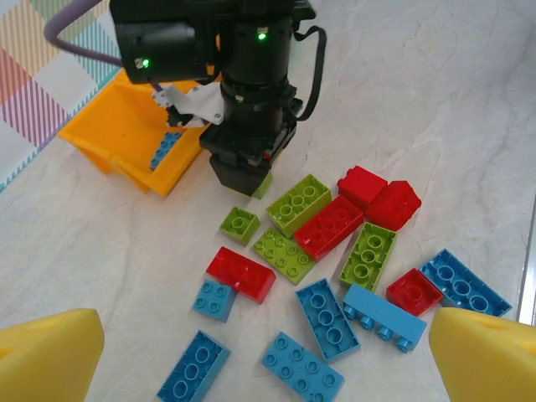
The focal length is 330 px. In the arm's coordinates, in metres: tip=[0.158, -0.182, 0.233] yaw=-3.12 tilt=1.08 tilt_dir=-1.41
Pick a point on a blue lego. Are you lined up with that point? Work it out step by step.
Blue lego: at (163, 151)
Where the gripper would land if lowered straight down: (332, 391)
Offset right in the image ~ -0.193 m
Offset up in the image ~ 0.294 m
Image right, in the arm's axes = (cos(yaw), sin(yaw)) = (cos(-3.12), sin(-3.12)) = (-1.000, -0.022)
Image up, in the arm's axes = (-sin(yaw), cos(yaw)) = (0.022, -1.000)
Move = offset right * image right + offset up * image up = -0.193 * (-1.000, -0.022) + 0.294 * (0.022, -1.000) = (0.199, -0.290) m
New position = tip + move = (0.158, -0.182) + (0.199, -0.290) = (0.357, -0.472) m
Distance to move = sqrt(0.199**2 + (-0.290)**2) = 0.352 m
Lined up (within 0.02 m)? 0.352 >= 0.02, so no
